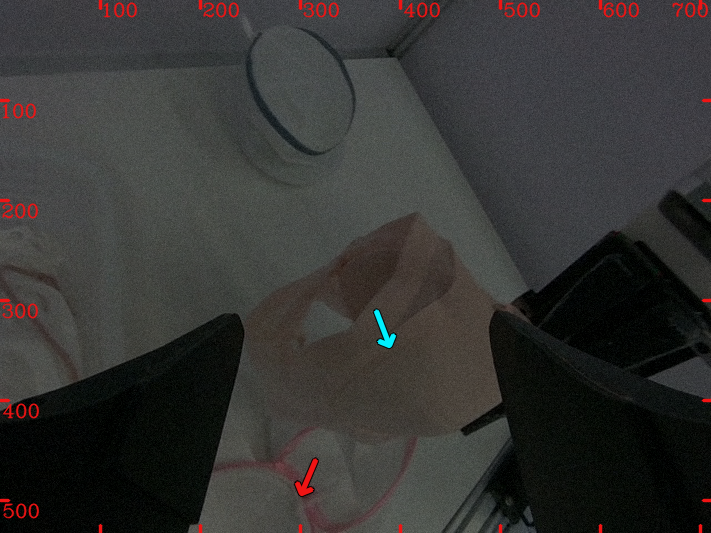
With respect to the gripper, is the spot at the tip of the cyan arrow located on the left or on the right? I'm going with right.
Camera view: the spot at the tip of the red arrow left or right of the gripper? I'd say left.
